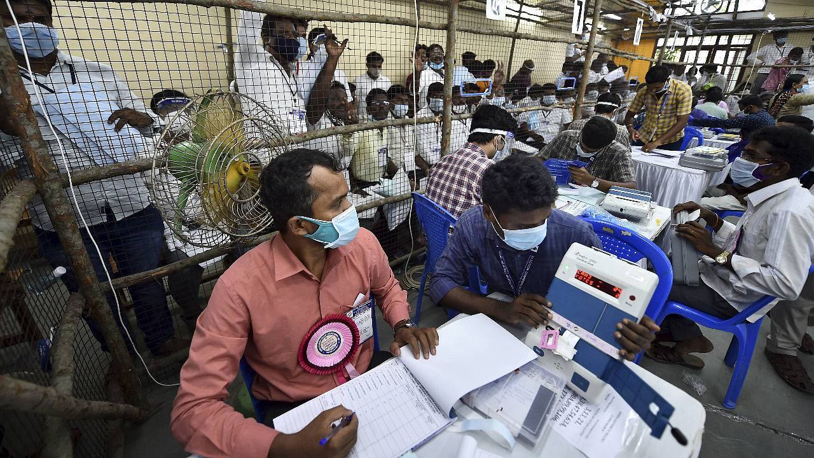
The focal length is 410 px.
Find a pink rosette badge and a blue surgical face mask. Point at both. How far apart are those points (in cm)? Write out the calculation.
Pink rosette badge: pixel (331, 346), depth ≈ 91.9 cm
Blue surgical face mask: pixel (336, 229), depth ≈ 87.2 cm
Difference across the image ≈ 26.7 cm
Depth difference = 91.9 - 87.2 = 4.7 cm
Total distance = √(difference across the image² + depth difference²) = √(26.7² + 4.7²) = 27.1 cm
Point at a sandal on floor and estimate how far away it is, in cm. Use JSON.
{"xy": [670, 357], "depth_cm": 150.1}
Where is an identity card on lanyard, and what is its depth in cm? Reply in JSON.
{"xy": [362, 316], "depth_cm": 98.6}
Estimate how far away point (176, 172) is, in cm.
90.9
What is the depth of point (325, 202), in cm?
86.5
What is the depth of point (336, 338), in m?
0.927
